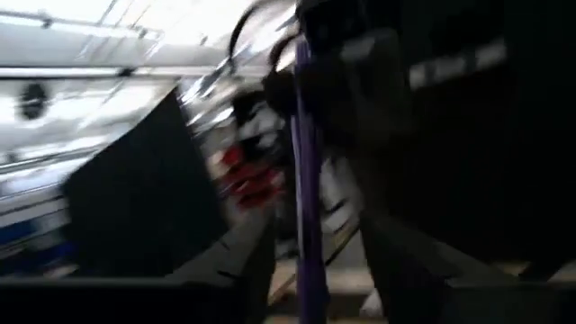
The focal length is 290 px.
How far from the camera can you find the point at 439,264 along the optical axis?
63mm

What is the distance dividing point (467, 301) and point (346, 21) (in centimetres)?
20.4

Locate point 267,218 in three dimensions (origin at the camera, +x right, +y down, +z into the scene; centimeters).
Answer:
(-0.7, 1.6, 9.0)

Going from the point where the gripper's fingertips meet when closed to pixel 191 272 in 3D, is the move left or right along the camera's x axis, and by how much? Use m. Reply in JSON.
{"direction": "left", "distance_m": 0.030}

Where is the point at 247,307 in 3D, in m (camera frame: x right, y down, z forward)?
(-0.009, 0.032, 0.064)

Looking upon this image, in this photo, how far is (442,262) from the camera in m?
0.06

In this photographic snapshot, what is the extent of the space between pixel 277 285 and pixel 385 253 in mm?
544

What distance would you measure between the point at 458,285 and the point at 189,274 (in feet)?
0.17

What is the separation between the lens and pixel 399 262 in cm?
7.5

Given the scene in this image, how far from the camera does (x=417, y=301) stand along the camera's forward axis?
0.07 m

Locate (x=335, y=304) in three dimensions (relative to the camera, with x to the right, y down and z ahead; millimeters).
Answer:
(100, 312, 646)

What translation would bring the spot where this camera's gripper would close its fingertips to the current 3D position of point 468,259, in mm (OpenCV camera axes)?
(29, 2, -47)

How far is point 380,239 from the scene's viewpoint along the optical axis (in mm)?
86

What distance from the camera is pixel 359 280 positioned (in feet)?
2.34

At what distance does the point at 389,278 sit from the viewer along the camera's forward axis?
0.267 ft

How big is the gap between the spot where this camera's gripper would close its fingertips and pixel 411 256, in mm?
45

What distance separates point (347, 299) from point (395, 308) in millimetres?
633

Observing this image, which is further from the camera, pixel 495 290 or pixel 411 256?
pixel 411 256

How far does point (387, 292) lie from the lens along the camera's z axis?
83 millimetres

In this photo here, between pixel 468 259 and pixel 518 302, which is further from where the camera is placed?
pixel 468 259

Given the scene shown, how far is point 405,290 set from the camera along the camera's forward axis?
7.2 centimetres
